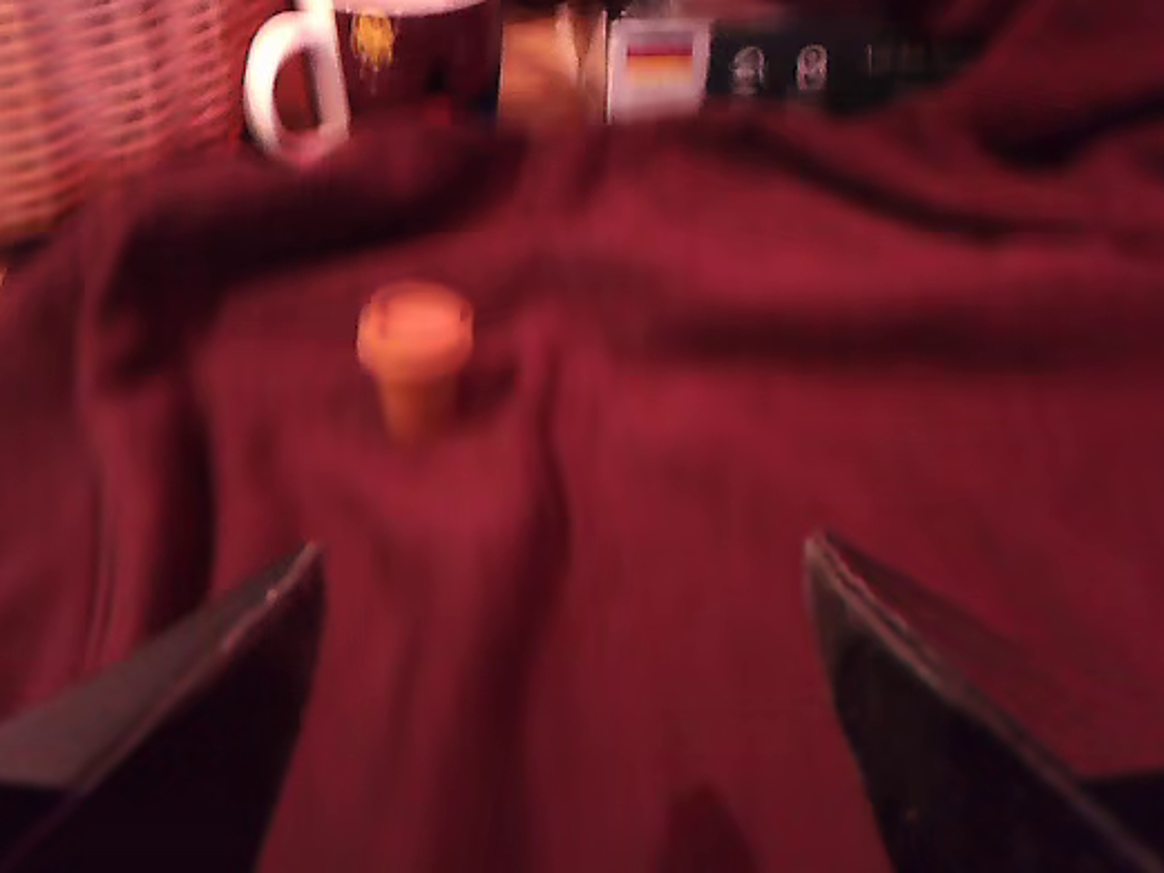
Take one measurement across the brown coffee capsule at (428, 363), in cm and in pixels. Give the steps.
True span ≈ 2.8 cm
Edges: (360, 363), (468, 363)
Span in pixels = 468 - 360 = 108 px
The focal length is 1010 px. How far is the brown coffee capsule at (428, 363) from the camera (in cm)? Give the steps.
Distance = focal length × true span / span in pixels = 1010 × 2.8 / 108 = 26.2 cm
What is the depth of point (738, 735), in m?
0.21
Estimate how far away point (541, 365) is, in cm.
30.3
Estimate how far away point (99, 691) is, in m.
0.09
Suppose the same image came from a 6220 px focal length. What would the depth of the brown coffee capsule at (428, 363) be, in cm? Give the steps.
Distance = focal length × true span / span in pixels = 6220 × 2.8 / 108 = 161.3 cm
